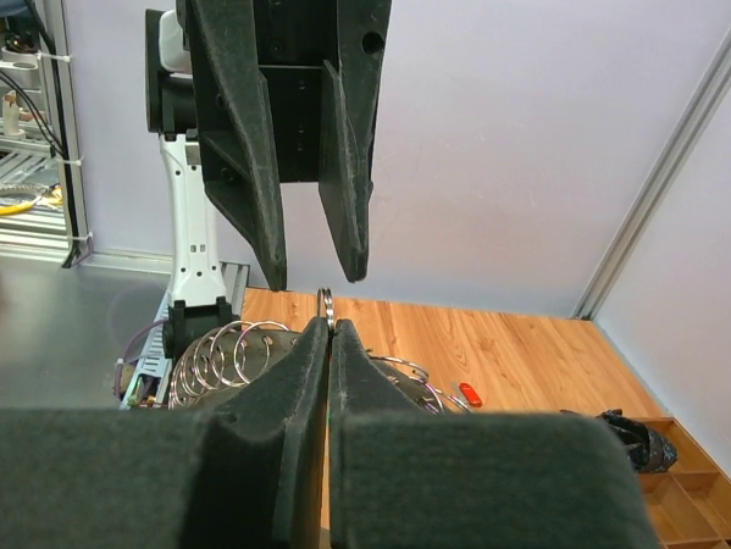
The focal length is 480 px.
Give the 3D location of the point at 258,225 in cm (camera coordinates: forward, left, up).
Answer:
(15.9, 3.6, 1.7)

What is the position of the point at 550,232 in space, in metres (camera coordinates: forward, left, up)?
(0.935, -0.362, 0.083)

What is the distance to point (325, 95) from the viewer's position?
7.19 inches

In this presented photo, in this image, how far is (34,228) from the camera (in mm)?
851

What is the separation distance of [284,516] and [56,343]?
72.6 centimetres

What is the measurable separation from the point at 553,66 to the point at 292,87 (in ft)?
2.354

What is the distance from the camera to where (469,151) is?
0.828 metres

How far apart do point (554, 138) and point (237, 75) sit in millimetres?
794

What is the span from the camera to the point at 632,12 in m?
0.733

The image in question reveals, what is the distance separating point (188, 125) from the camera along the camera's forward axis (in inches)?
20.17

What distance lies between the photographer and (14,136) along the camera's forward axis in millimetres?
1124

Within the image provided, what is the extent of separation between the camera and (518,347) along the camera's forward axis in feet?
2.864

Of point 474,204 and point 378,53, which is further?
point 474,204

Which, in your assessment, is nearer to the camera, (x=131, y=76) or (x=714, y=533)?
(x=714, y=533)

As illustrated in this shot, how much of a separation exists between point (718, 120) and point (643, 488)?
60.5cm

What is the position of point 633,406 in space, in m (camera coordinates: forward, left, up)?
(0.800, -0.447, -0.221)

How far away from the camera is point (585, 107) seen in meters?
0.807

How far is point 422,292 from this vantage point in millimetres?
976

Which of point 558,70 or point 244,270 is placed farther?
point 244,270

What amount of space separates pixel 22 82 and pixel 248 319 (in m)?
0.496

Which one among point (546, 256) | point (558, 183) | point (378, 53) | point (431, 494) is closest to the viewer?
point (431, 494)

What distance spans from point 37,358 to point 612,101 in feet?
3.173

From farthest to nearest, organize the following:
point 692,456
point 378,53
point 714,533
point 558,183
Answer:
point 558,183 → point 692,456 → point 714,533 → point 378,53
